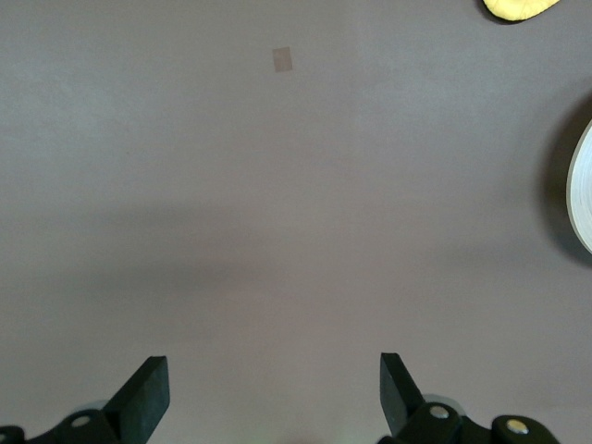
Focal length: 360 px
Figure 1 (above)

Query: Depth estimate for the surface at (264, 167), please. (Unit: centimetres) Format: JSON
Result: {"value_cm": 51.1}
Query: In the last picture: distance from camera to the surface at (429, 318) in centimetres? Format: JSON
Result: {"value_cm": 57.2}
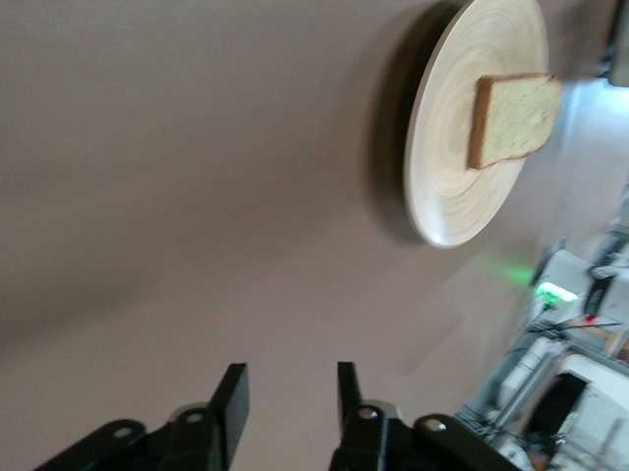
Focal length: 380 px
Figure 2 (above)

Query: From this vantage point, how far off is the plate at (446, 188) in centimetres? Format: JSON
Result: {"value_cm": 48.7}
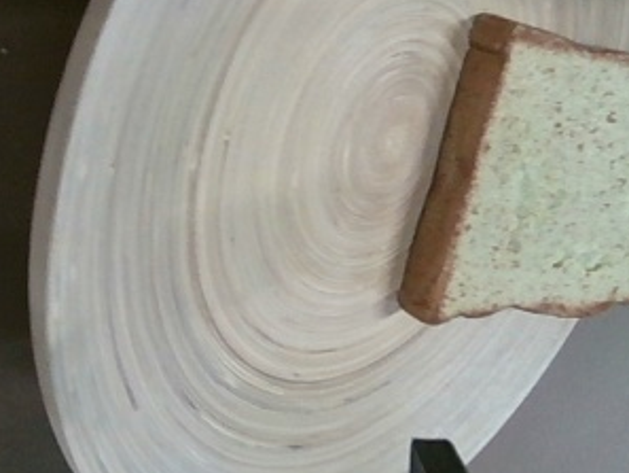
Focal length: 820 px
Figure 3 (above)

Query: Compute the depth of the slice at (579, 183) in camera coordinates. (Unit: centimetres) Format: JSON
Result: {"value_cm": 33.6}
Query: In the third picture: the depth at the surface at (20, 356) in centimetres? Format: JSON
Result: {"value_cm": 23.3}
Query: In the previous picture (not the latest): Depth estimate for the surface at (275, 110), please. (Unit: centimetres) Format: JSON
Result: {"value_cm": 30.2}
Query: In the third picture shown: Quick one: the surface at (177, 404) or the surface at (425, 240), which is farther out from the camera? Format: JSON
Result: {"value": "surface at (425, 240)"}
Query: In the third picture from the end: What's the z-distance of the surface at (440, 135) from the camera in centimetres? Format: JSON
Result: {"value_cm": 50.5}
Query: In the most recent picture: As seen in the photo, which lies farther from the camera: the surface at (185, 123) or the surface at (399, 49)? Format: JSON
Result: {"value": "surface at (399, 49)"}
